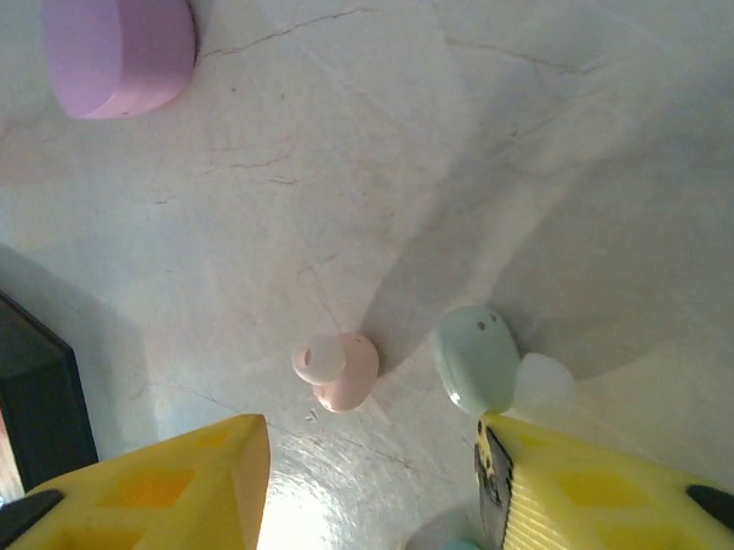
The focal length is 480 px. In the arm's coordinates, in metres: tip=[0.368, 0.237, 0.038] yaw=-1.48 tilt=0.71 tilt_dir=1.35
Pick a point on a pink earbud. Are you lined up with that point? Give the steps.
Pink earbud: pixel (336, 373)
Going straight down, the gripper lands at: (439, 387)
Gap right in the picture ≈ -0.021 m
Gap up in the picture ≈ 0.003 m
Picture right, in the arm's axes = (cos(yaw), sin(yaw)) = (cos(-1.48), sin(-1.48)) = (0.091, -0.996)
Picture up, in the arm's axes = (-sin(yaw), cos(yaw)) = (0.996, 0.091)
Move = gap right × picture right + gap up × picture up = -0.021 × (0.091, -0.996) + 0.003 × (0.996, 0.091) = (0.001, 0.021) m
Target = tip + move = (0.368, 0.237) + (0.001, 0.021) = (0.369, 0.258) m
Distance to move = √(0.001² + 0.021²) = 0.021 m
Lined up (within 0.02 m)? 0.021 ≥ 0.02, so no
